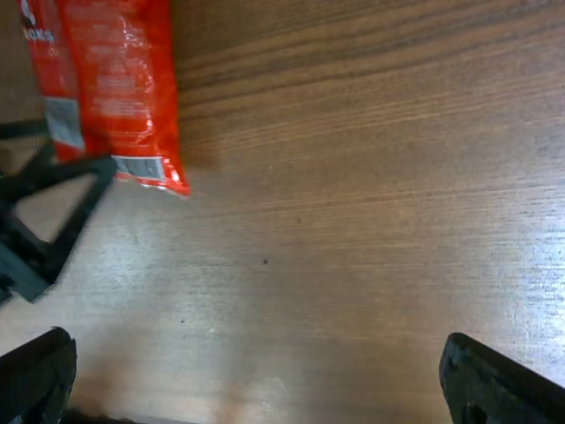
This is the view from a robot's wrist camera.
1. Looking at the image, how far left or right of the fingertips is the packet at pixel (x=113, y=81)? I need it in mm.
left by 84
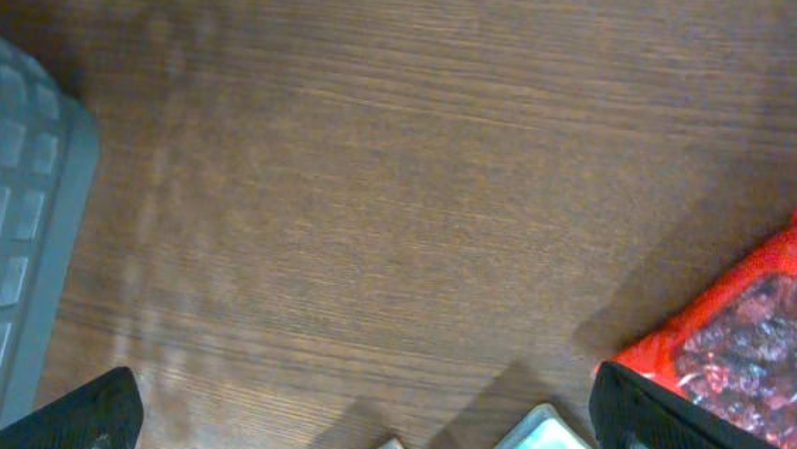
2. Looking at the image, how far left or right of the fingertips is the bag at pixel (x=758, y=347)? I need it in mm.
right by 176
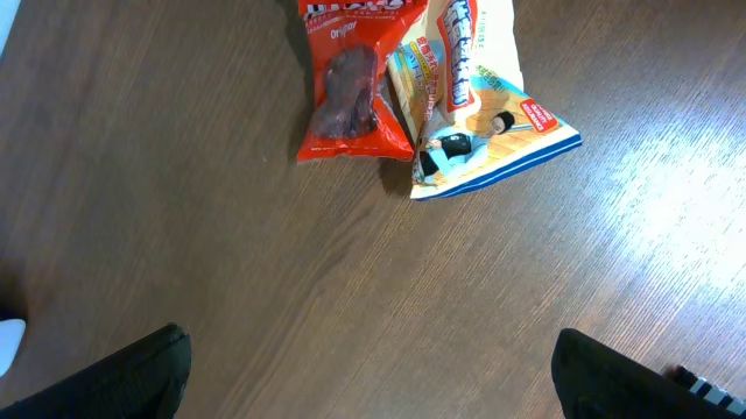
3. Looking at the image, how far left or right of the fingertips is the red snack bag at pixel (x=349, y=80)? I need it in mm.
left by 18
